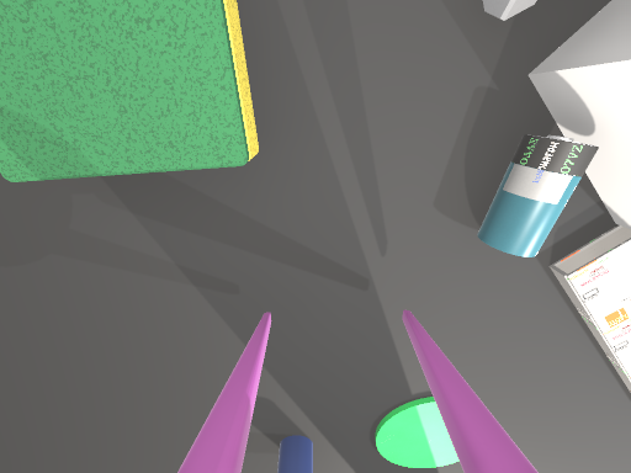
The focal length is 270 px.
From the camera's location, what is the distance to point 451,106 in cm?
12.0

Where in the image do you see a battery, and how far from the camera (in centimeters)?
[534, 192], 11.4 centimeters

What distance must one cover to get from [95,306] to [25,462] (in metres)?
0.209

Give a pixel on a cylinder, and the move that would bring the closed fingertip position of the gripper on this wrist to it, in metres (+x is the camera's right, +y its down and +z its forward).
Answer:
[296,455], offset (-0.027, 0.127, 0.061)

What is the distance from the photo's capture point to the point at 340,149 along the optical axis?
12.7 cm

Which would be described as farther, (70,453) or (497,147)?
(70,453)

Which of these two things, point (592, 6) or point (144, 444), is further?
point (144, 444)

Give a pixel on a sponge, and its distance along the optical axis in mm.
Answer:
(122, 88), 91 mm

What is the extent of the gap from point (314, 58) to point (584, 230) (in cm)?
16.6

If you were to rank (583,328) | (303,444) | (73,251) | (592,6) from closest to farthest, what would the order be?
(592,6) < (73,251) < (583,328) < (303,444)

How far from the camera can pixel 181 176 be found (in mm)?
132

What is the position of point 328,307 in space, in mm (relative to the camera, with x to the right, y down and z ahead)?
(8, 44, 168)

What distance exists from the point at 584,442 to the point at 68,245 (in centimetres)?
41.6

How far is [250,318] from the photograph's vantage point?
171mm

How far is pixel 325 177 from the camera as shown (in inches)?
5.24

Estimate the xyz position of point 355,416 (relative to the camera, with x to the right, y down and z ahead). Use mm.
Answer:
(32, 143, 216)

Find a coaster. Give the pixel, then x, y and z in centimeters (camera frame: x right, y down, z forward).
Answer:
(415, 436), at (8.2, 16.3, 22.1)

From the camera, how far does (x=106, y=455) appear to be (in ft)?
0.767

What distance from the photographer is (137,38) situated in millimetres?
85

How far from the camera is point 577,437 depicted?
233mm

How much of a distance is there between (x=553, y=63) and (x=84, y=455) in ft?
1.339
